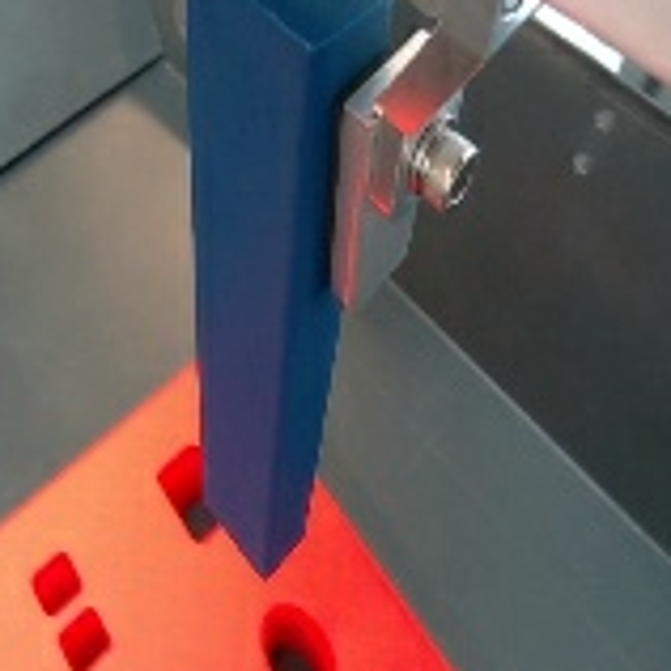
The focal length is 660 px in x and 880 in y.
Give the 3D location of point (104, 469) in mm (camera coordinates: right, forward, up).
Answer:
(-114, 315, -49)

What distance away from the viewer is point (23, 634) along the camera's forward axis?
27.7 cm

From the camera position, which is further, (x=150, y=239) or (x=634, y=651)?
(x=150, y=239)

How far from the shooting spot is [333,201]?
0.441ft

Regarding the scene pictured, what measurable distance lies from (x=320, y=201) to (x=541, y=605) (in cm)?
28.7

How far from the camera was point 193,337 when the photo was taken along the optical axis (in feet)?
1.354

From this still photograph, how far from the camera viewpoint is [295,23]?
4.37 inches

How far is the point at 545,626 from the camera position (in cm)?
35.9

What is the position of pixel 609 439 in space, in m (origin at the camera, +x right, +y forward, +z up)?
(0.152, 0.386, -0.043)

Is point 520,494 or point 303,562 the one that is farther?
point 520,494

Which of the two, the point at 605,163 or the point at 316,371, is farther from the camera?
the point at 605,163

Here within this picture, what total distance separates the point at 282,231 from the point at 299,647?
22.6 cm

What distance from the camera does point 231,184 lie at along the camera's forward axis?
0.136m

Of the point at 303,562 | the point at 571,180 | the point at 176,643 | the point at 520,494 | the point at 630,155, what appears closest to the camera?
the point at 176,643

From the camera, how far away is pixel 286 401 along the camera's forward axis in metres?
0.165

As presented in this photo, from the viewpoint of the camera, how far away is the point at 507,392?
418mm

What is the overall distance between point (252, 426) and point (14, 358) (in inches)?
11.01

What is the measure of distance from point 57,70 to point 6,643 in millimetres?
326

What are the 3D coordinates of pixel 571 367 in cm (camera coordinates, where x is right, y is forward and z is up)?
(13.1, 38.7, -1.3)

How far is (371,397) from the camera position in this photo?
40.8 centimetres

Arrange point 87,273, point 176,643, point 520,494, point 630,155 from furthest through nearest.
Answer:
point 87,273, point 520,494, point 630,155, point 176,643

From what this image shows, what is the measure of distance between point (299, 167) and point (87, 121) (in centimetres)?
41.8

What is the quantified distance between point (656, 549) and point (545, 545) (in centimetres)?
6.2
